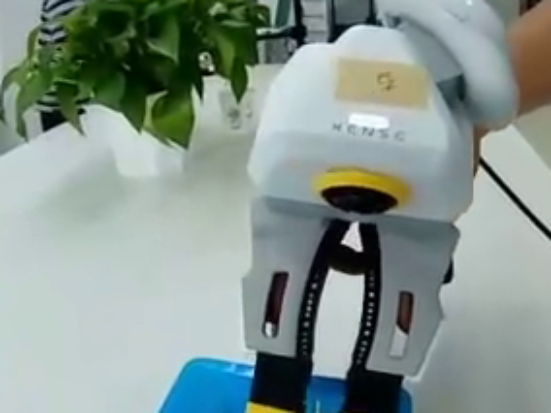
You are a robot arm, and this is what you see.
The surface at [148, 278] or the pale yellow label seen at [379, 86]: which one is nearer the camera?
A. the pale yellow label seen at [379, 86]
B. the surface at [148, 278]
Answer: A
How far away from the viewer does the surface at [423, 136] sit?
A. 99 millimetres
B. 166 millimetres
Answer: A
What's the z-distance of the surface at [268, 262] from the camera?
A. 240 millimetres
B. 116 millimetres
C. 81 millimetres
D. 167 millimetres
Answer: D
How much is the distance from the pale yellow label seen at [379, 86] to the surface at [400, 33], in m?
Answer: 0.023 metres
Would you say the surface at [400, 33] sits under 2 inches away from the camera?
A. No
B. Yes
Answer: A
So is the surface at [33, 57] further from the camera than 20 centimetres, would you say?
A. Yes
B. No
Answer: A
